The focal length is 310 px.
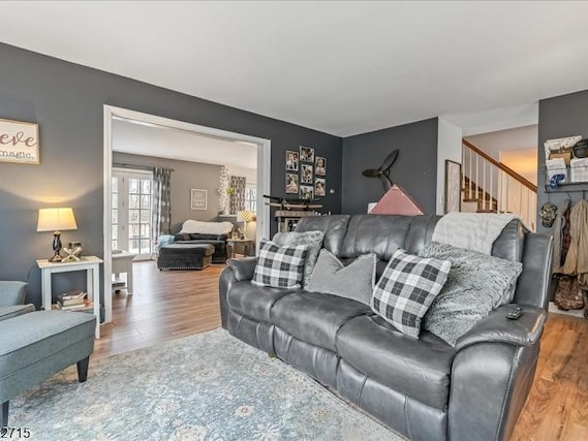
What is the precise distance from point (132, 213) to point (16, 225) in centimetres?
478

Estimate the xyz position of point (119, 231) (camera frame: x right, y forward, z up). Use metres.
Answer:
(-3.83, 7.09, -0.25)

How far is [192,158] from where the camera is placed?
24.8ft

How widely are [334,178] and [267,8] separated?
3696 mm

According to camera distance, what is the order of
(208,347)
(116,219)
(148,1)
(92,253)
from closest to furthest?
(148,1) < (208,347) < (92,253) < (116,219)

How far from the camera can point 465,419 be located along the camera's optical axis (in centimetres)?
121

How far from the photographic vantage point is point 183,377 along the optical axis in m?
2.04

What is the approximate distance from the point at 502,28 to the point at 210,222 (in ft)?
22.8

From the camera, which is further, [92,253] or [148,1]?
[92,253]

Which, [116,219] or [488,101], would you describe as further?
[116,219]

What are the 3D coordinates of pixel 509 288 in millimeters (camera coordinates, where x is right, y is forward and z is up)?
(1123, 1593, -354)

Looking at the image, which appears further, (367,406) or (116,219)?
(116,219)

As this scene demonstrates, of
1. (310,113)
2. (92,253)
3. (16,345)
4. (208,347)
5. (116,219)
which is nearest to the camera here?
(16,345)

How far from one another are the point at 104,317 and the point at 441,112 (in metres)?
4.58

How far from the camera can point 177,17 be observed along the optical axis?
223 centimetres

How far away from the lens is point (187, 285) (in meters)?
4.81

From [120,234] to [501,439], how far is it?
24.7ft

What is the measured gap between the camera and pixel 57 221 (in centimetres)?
267

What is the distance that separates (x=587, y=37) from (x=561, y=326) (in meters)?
2.59

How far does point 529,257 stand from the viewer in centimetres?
168

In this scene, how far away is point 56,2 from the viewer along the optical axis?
2.13 meters

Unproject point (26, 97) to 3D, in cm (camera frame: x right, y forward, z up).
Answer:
(-224, 274, 103)

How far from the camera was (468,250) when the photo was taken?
5.89 ft
